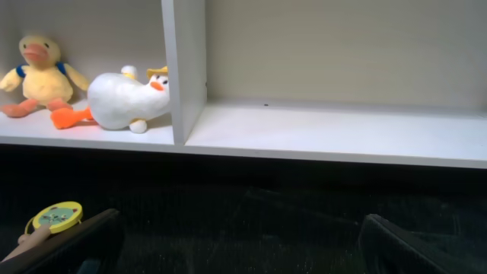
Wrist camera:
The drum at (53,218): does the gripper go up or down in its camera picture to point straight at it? down
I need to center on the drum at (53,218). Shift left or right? left
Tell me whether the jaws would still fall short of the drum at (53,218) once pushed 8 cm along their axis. yes
